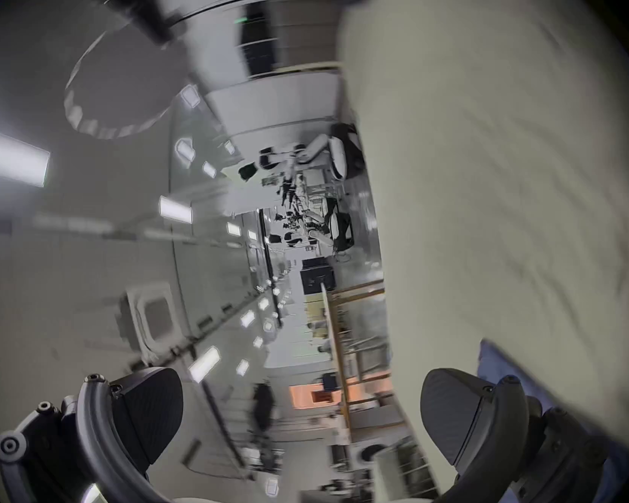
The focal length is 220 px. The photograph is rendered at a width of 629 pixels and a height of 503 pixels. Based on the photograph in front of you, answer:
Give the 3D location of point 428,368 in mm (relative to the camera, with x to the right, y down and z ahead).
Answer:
(430, 422, 645)

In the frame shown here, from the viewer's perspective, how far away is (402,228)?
0.735 m

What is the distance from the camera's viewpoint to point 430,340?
62.3cm

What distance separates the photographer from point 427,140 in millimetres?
442

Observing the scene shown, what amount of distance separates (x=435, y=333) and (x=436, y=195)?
1.382ft

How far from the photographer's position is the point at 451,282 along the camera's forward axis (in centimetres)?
47.6

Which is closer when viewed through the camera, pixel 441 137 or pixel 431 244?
pixel 441 137

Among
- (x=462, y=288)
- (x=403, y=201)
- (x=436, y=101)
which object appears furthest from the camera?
(x=403, y=201)

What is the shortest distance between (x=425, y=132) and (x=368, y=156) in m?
0.480

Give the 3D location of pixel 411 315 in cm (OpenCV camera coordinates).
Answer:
(38.8, 24.8, 77.4)

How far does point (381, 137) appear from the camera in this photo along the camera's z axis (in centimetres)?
70.5

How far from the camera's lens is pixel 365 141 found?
87.1 centimetres

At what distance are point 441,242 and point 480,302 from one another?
0.611 feet

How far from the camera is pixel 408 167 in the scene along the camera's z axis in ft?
1.910

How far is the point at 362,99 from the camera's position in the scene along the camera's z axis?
744 mm

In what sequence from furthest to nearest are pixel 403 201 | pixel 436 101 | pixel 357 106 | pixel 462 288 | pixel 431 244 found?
pixel 357 106 → pixel 403 201 → pixel 431 244 → pixel 462 288 → pixel 436 101

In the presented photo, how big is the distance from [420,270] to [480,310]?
0.288 m

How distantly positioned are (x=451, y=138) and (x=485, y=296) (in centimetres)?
33.4

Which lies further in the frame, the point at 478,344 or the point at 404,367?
the point at 404,367

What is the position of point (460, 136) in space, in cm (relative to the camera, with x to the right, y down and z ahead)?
(29.0, -23.1, 32.5)

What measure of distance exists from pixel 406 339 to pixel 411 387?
0.258 m

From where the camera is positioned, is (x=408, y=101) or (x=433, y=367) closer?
(x=408, y=101)

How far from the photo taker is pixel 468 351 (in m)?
0.406
